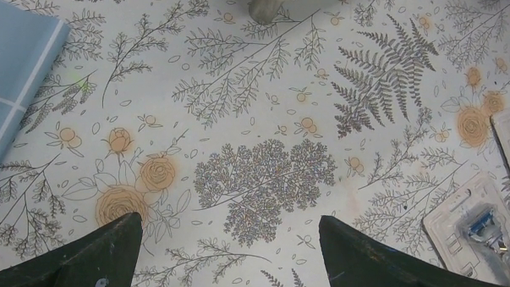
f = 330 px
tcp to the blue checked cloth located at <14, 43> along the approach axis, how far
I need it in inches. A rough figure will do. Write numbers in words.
Six inches

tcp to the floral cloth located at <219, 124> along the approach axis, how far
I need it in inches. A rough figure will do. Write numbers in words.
Five inches

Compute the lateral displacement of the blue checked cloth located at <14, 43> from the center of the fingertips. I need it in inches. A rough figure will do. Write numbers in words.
Six inches left

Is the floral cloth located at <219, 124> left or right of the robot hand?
Left

